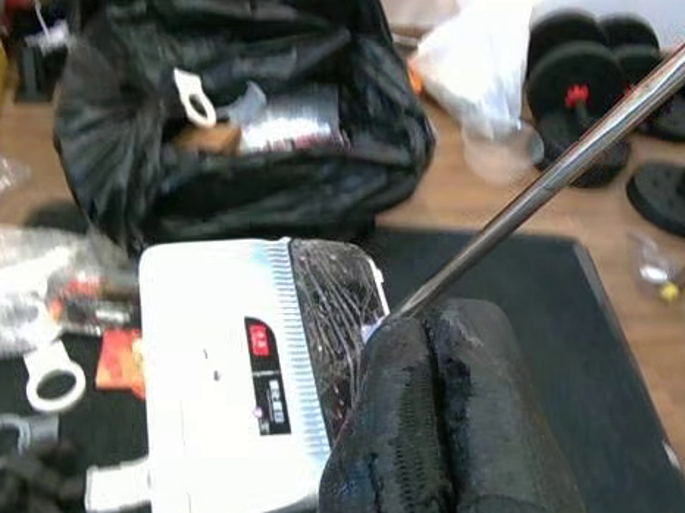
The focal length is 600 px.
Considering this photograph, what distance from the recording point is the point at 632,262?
3.525 ft

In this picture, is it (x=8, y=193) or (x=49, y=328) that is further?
(x=8, y=193)

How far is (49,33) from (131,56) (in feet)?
1.358

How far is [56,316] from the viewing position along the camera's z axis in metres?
0.830

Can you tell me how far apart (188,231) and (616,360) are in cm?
68.0

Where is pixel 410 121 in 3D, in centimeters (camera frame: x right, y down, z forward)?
(10.6, -20.5, 89.0)

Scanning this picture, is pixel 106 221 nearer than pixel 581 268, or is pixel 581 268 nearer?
pixel 106 221

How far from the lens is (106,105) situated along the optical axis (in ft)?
2.644

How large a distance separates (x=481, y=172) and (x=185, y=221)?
617 millimetres

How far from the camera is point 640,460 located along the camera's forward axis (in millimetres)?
812

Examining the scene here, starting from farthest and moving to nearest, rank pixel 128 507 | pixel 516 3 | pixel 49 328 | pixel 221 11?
pixel 516 3
pixel 221 11
pixel 49 328
pixel 128 507

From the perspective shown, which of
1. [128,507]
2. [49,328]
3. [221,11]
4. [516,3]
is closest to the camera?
[128,507]

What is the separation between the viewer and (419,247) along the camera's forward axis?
101.6 cm

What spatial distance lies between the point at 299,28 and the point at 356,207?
1.114 feet

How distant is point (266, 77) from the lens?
3.151 ft

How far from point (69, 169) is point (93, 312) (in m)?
0.199

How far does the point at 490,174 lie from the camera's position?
1176 mm

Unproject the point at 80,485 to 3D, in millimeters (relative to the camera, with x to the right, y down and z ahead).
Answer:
(-285, 251, 688)

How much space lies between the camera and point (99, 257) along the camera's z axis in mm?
881

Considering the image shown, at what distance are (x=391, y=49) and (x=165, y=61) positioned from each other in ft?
1.196

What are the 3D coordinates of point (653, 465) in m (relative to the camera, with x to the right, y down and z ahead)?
(0.440, 0.296, 0.811)

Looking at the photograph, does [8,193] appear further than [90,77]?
Yes

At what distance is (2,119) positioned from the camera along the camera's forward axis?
3.728 feet
